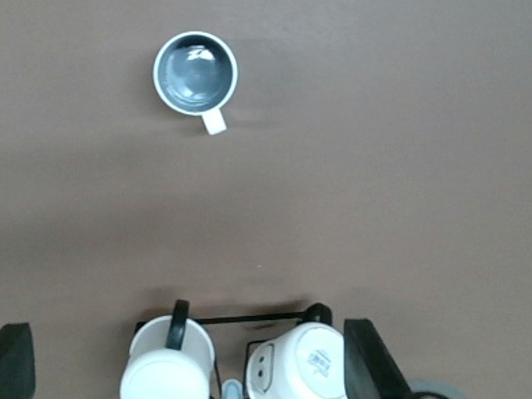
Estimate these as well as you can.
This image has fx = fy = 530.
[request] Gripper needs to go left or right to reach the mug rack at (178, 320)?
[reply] Left
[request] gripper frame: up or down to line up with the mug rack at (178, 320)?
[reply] Down
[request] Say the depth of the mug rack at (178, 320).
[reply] 0.541 metres
